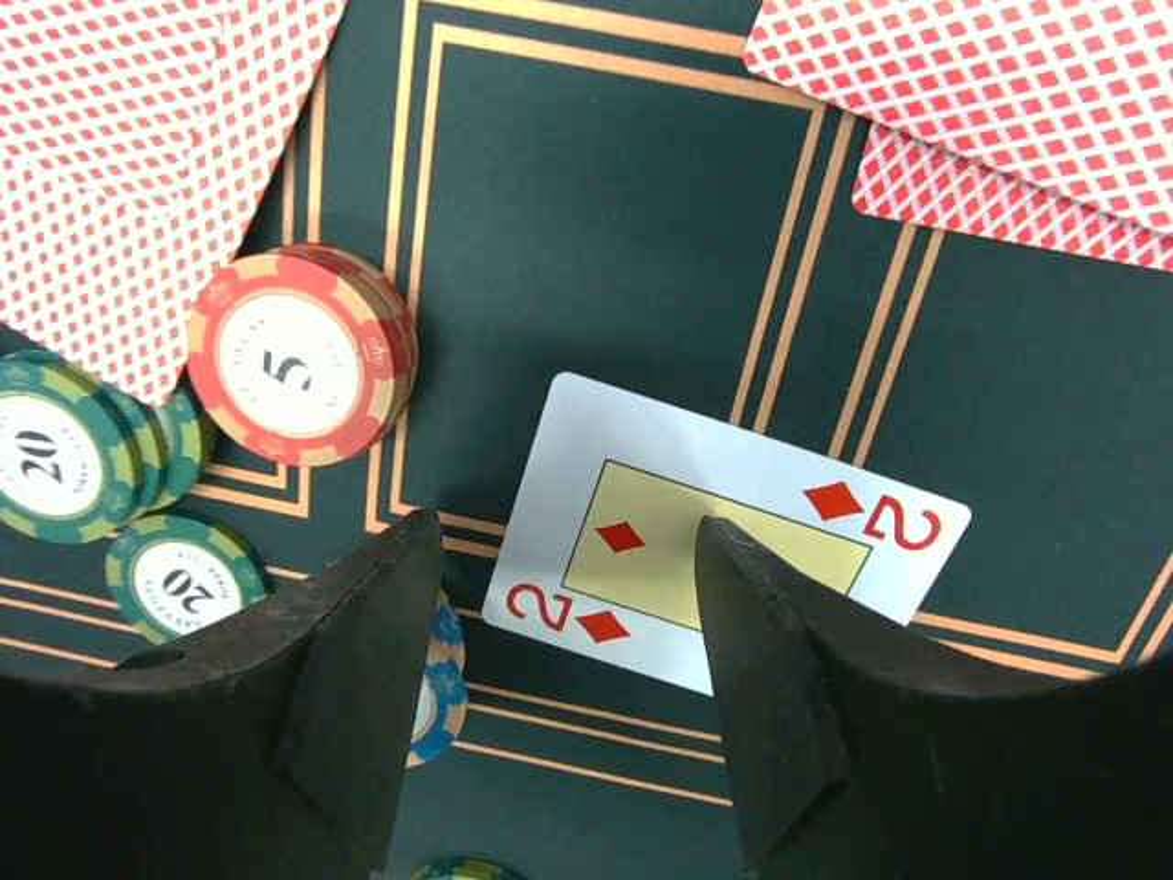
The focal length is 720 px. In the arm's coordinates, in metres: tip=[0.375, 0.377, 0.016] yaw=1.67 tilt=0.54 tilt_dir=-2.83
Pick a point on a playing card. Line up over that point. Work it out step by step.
Playing card: at (625, 472)
Spot straight below the gripper: (570, 519)
Offset right in the picture ≈ 0.011 m
Offset up in the picture ≈ 0.012 m
Picture right, in the arm's axes = (cos(yaw), sin(yaw)) = (cos(1.67), sin(1.67)) = (-0.099, 0.995)
Picture up, in the arm's axes = (-sin(yaw), cos(yaw)) = (-0.995, -0.099)
Move = offset right × picture right + offset up × picture up = 0.011 × (-0.099, 0.995) + 0.012 × (-0.995, -0.099) = (-0.013, 0.010) m
Goal = tip + move = (0.375, 0.377) + (-0.013, 0.010) = (0.362, 0.387) m
Length of the move = √((-0.013)² + 0.010²) = 0.016 m
Lined up before moving (within 0.02 m)? 0.016 < 0.02, so yes
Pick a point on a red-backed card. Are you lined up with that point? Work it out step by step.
Red-backed card: at (149, 110)
Spot straight below the gripper: (570, 519)
Offset right in the picture ≈ -0.075 m
Offset up in the picture ≈ 0.080 m
Picture right, in the arm's axes = (cos(yaw), sin(yaw)) = (cos(1.67), sin(1.67)) = (-0.099, 0.995)
Picture up, in the arm's axes = (-sin(yaw), cos(yaw)) = (-0.995, -0.099)
Move = offset right × picture right + offset up × picture up = -0.075 × (-0.099, 0.995) + 0.080 × (-0.995, -0.099) = (-0.072, -0.083) m
Goal = tip + move = (0.375, 0.377) + (-0.072, -0.083) = (0.303, 0.294) m
Length of the move = √((-0.072)² + (-0.083)²) = 0.110 m
Lined up (within 0.02 m)? 0.110 ≥ 0.02, so no
